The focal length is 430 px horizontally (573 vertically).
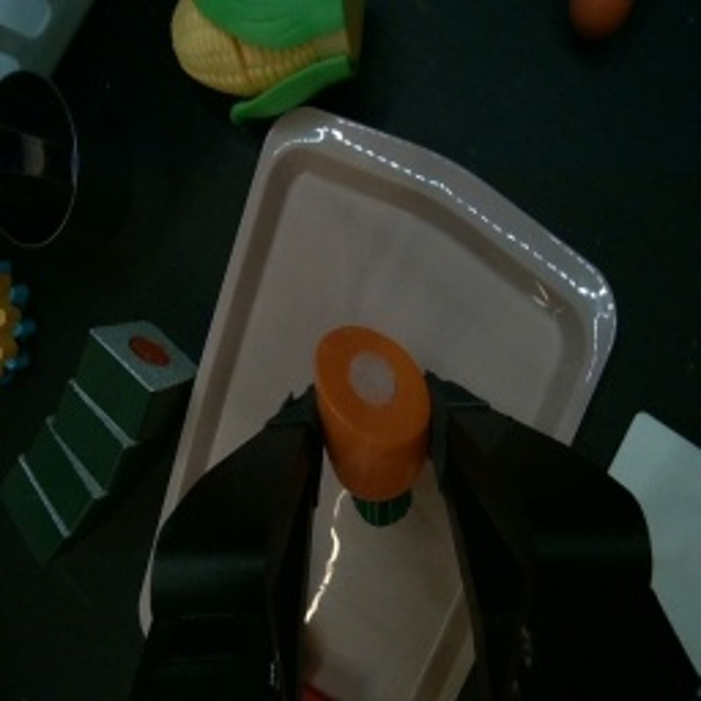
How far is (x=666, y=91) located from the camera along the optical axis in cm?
14.4

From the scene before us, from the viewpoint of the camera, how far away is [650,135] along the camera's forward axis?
146 millimetres

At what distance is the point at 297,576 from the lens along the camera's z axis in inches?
4.24

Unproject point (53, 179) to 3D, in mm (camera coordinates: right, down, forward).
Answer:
(-117, -50, 167)

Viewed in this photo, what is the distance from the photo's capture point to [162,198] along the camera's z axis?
20.1 centimetres

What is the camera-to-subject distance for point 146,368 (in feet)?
0.575

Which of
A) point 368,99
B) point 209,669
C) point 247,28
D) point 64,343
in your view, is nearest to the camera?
point 209,669

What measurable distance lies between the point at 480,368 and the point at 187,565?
0.407ft

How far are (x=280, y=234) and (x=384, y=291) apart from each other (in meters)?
0.049

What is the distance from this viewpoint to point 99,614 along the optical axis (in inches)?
9.04

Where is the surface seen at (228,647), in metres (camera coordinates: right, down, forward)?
(-0.020, 0.036, 0.068)

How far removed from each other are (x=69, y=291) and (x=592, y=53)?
24.8 cm

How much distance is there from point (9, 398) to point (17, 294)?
50 mm

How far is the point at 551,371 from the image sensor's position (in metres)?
0.159

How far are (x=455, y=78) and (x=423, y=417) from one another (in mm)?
104

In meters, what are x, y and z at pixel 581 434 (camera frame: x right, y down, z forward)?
(0.085, 0.024, 0.159)

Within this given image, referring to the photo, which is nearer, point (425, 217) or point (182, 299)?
point (425, 217)

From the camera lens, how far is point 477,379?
0.546 ft

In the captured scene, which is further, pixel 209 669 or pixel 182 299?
pixel 182 299

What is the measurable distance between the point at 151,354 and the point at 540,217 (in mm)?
163

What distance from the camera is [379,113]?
171mm

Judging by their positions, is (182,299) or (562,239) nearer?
(562,239)

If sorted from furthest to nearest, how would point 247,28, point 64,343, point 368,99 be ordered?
point 64,343
point 368,99
point 247,28
